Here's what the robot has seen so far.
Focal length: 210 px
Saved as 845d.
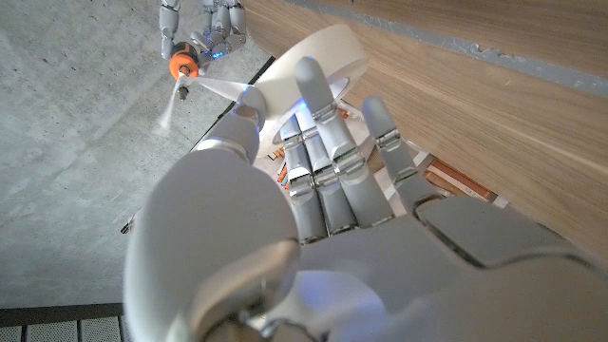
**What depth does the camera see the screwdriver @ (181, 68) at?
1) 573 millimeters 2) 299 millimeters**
2) 299 millimeters

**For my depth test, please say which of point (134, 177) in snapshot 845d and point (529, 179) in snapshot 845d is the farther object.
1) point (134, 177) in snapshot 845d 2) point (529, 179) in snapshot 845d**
1) point (134, 177) in snapshot 845d

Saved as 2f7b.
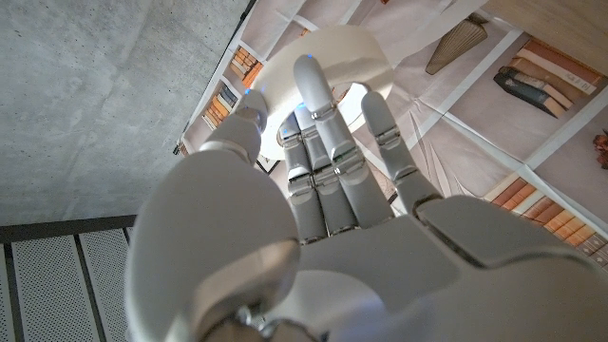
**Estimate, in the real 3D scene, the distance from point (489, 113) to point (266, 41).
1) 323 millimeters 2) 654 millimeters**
2) 654 millimeters

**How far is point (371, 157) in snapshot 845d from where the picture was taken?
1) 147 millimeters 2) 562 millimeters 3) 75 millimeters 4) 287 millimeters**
2) 562 millimeters

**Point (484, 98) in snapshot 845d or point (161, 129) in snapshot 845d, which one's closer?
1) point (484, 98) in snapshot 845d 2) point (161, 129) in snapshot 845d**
1) point (484, 98) in snapshot 845d

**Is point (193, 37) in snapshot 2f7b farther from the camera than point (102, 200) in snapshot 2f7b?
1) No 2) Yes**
1) No

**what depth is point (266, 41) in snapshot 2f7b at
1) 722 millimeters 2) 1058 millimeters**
1) 722 millimeters

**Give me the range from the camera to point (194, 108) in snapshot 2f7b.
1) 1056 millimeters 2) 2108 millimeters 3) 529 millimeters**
1) 1056 millimeters

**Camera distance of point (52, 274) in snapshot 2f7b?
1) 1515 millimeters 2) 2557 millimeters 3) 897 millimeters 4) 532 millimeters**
3) 897 millimeters

